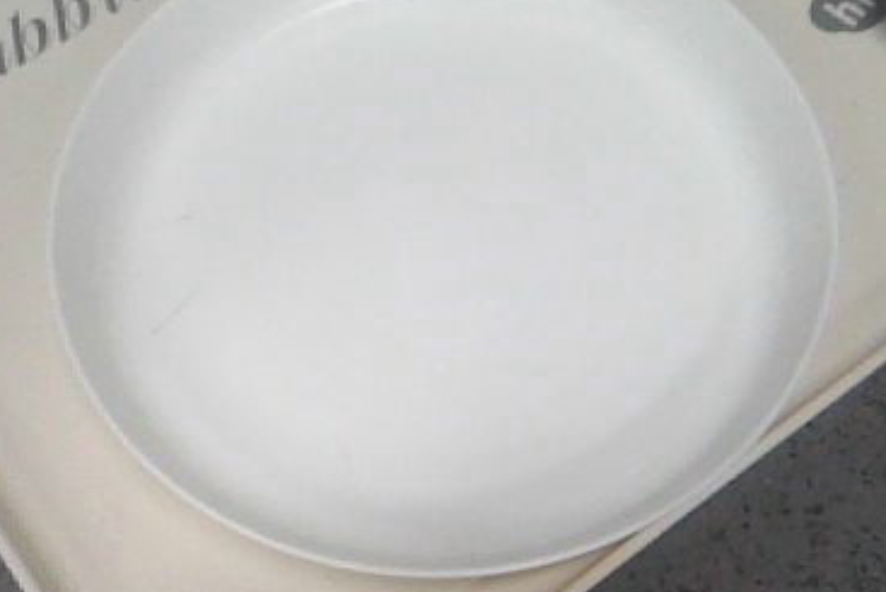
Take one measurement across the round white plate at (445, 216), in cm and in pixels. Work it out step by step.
Real size ≈ 18.2 cm
Edge pixels: (54, 244), (834, 244)
Apparent size = 834 - 54 = 780 px
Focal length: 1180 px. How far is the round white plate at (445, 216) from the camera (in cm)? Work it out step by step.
Depth = focal length × real size / apparent size = 1180 × 18.2 / 780 = 27.5 cm
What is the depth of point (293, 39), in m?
0.319
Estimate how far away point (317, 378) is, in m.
0.282
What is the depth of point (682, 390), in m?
0.277
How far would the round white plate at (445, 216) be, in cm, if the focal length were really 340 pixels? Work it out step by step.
Depth = focal length × real size / apparent size = 340 × 18.2 / 780 = 7.9 cm
